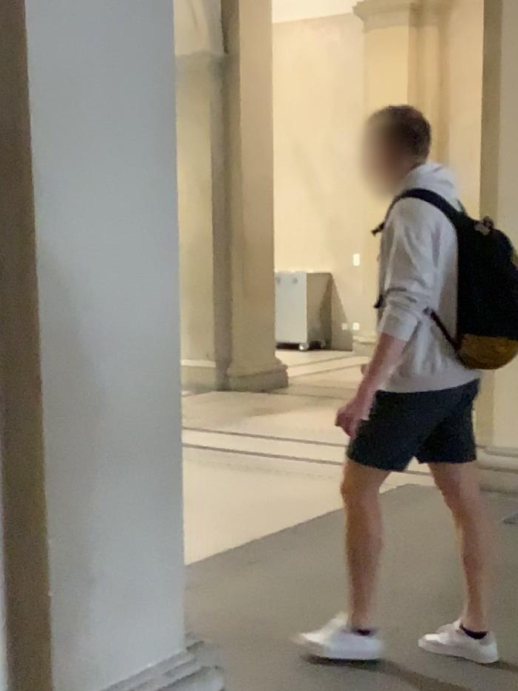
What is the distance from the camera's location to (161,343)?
3313 millimetres

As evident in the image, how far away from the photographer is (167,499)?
338cm

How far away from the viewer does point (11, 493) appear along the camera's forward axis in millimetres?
2985

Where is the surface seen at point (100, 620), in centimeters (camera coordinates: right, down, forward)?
(-43, 75, 318)

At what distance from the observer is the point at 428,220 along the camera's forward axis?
3.88 metres

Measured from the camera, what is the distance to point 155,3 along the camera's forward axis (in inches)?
128

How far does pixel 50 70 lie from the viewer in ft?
9.57

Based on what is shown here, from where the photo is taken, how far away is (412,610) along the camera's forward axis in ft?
14.8

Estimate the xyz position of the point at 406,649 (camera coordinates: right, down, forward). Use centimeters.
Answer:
(52, 108, 415)

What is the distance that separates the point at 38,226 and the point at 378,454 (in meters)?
1.52

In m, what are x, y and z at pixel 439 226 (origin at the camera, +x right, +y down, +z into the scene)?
(0.59, -0.39, 3.86)

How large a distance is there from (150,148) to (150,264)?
32cm

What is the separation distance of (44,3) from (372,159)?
56.4 inches

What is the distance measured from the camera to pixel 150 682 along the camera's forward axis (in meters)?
3.32

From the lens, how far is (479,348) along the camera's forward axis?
12.7 ft
